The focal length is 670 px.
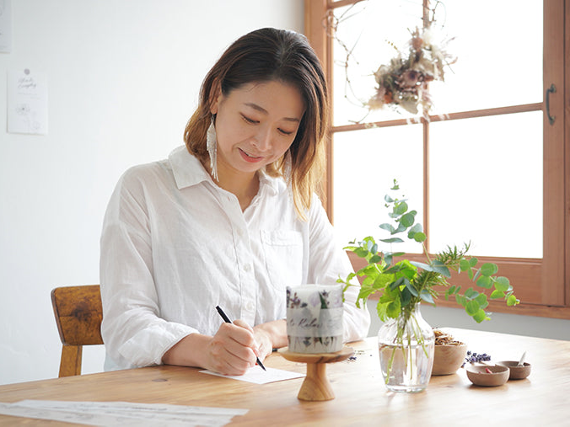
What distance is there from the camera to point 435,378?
1.31m

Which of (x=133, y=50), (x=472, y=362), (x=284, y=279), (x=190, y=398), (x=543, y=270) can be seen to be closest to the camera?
(x=190, y=398)

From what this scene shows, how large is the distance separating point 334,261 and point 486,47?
1.45 meters

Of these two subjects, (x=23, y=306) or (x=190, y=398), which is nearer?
(x=190, y=398)

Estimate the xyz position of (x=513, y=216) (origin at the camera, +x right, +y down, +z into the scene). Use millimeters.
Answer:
(941, 10, 2763)

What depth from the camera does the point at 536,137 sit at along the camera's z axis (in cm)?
266

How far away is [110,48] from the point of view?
3039 mm

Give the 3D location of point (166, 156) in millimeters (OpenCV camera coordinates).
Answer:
(-561, -272, 3197)

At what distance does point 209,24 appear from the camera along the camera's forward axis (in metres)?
3.40

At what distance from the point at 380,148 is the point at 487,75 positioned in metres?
0.67

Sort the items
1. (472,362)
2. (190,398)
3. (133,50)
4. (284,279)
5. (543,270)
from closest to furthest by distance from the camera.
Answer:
1. (190,398)
2. (472,362)
3. (284,279)
4. (543,270)
5. (133,50)

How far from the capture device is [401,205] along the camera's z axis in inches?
47.4

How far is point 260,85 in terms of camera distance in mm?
1678

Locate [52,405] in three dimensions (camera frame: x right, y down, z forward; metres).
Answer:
(-0.38, 0.31, 1.09)

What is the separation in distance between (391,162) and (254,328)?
187cm

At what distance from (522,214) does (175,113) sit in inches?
65.6

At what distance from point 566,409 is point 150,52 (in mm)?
2601

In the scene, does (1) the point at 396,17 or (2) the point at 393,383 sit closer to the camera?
(2) the point at 393,383

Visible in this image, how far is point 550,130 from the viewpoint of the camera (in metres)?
2.57

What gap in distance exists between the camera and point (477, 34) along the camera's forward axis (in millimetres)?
2895

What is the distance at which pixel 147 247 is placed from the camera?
1656mm

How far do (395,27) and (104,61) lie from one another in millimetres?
1389
